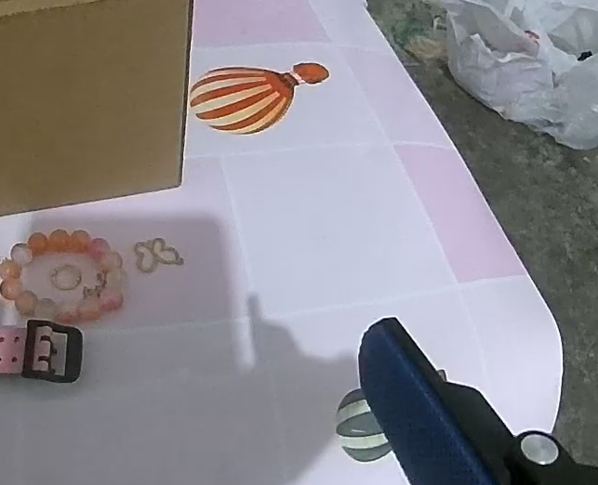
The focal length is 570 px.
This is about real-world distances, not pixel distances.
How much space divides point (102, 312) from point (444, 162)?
21.2 cm

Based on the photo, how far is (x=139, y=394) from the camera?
8.39 inches

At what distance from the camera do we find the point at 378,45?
0.40m

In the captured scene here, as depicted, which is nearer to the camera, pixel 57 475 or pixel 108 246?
pixel 57 475

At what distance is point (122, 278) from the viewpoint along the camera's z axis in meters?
0.24

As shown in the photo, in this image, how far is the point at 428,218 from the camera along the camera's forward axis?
30.2cm

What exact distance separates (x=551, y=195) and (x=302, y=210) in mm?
995

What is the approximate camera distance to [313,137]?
32.2 centimetres

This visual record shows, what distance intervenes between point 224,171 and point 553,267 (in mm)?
896

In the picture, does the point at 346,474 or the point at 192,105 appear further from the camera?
the point at 192,105

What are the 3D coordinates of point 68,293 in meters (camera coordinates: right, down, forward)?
(-0.098, 0.023, 0.230)

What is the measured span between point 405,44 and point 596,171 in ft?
1.84

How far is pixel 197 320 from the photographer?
0.24 metres

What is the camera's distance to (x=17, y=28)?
17.0cm

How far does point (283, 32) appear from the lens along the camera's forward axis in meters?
0.38

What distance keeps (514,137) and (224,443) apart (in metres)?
1.16

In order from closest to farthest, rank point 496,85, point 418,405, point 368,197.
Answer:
point 418,405 < point 368,197 < point 496,85

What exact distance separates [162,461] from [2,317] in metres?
0.09

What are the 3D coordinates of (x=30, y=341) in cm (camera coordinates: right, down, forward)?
(-10.0, 4.0, 19.9)

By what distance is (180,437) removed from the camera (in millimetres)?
208

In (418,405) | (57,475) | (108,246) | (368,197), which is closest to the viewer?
(418,405)

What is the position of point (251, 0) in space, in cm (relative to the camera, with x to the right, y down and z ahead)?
(-2.9, -18.1, 40.4)
